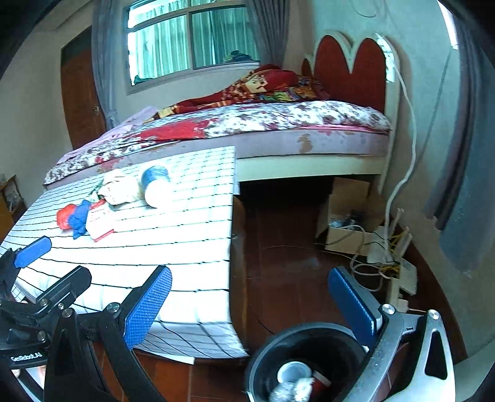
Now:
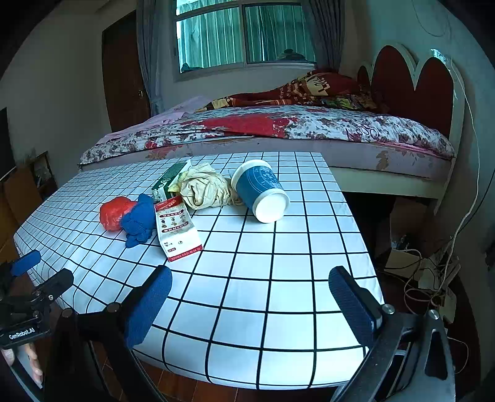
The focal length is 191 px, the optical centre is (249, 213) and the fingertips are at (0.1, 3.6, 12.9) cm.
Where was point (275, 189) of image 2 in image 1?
[157, 180]
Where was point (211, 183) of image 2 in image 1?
[121, 184]
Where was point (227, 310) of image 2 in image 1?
[119, 265]
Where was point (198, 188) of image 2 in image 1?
[112, 188]
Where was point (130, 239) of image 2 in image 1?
[74, 233]
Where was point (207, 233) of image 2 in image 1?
[121, 221]
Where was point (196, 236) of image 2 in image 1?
[112, 223]
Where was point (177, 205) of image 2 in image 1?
[104, 204]
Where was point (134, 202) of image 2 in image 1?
[77, 206]
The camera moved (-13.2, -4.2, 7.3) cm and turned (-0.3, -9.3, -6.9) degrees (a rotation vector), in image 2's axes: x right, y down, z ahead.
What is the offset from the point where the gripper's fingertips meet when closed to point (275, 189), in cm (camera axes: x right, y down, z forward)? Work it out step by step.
Match in image 1: (157, 180)
Lens distortion: too large to triangulate
Depth ≈ 24.5 cm
Right of the camera ≈ 3.5 cm
Down from the camera ≈ -3.2 cm
Offset = (right, down, depth) - fingertips = (3.5, -3.2, 24.5) - (0.1, 3.6, 12.9) = (3.4, -6.8, 11.6) cm
Between the fingers? no
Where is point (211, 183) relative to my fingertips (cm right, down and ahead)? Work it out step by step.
Match in image 1: (121, 184)
Lens distortion: too large to triangulate
Depth ≈ 27.1 cm
Right of the camera ≈ -5.5 cm
Down from the camera ≈ -4.4 cm
Offset = (right, down, depth) - fingertips = (-5.5, -4.4, 27.1) - (0.1, 3.6, 12.9) = (-5.6, -8.0, 14.2) cm
Between the fingers? no
